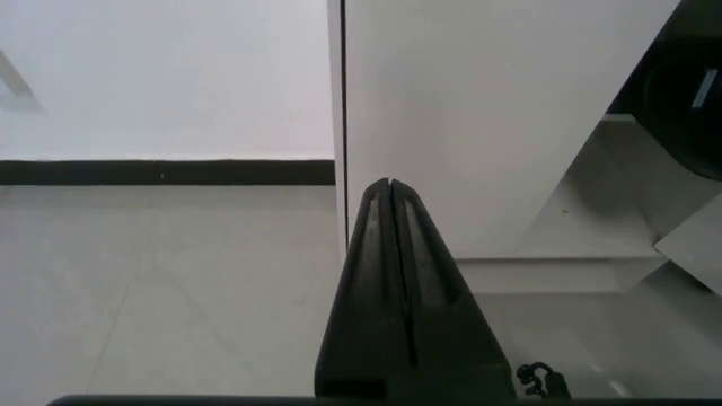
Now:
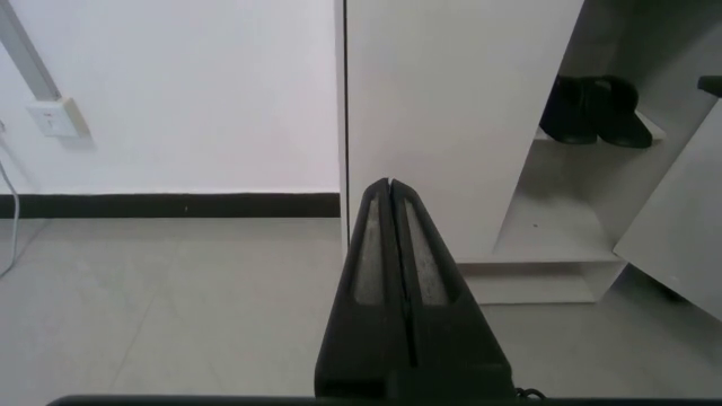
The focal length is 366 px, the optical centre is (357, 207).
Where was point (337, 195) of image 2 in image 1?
[332, 164]
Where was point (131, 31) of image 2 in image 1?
out of view
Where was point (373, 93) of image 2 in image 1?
[381, 66]
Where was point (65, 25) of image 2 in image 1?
out of view
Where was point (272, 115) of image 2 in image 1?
[253, 70]
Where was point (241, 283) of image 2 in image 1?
[226, 267]
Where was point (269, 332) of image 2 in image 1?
[256, 325]
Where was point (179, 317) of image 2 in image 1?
[157, 306]
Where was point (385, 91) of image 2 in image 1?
[397, 65]
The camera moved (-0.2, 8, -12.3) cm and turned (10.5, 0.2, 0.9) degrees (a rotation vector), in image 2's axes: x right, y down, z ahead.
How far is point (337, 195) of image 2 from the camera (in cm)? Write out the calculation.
In image 1: (332, 164)
Lens distortion: small
Without the rotation = (332, 164) rotated by (-10.5, -0.2, -0.9) degrees = (331, 232)
Disparity in y = 232 − 195 = 37 px
Pixels from centre = 232 − 207 = 25 px
Depth = (focal length × move down − pixels from centre × move ahead) ÷ disparity = (366 × 8 − 25 × (-12.3)) ÷ 37 = (2928 − (-307.5)) ÷ 37 = 3235.5 ÷ 37 = 87.4 cm
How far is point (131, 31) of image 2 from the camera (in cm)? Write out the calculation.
In image 1: out of view, so can't triangulate
Estimated depth ≈ 67.5 cm
